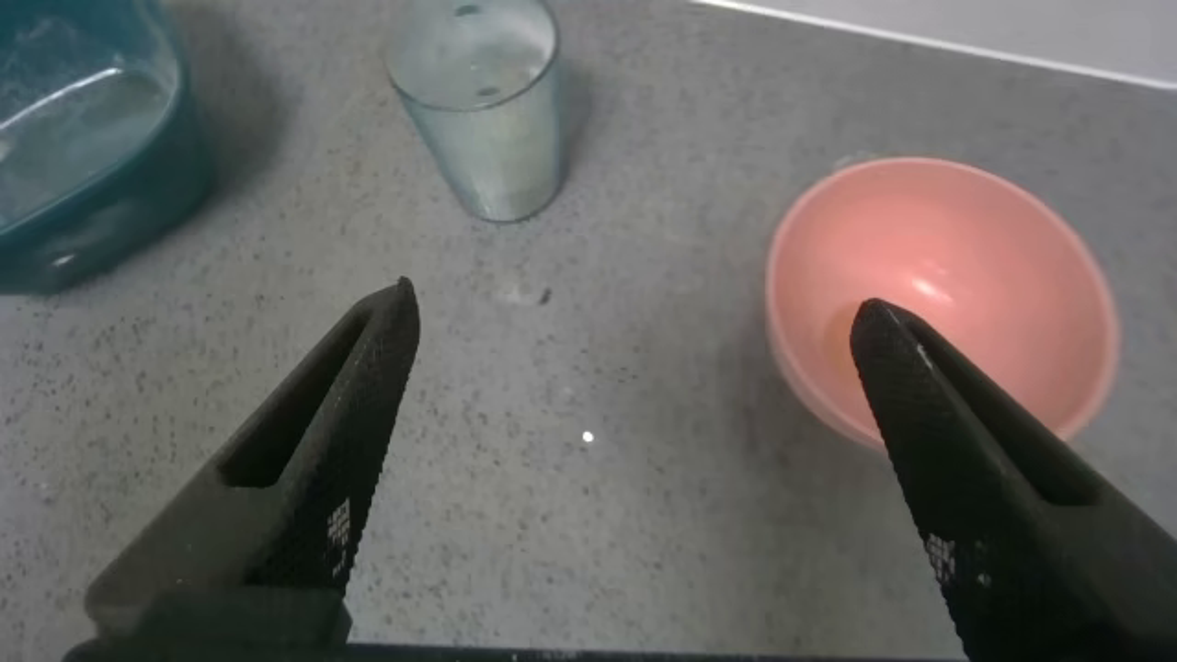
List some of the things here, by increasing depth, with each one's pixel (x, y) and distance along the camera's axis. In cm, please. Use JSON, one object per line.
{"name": "pink bowl", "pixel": [964, 249], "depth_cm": 30.6}
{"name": "clear glass cup", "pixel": [479, 79], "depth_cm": 30.7}
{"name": "teal container", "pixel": [103, 149], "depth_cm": 39.7}

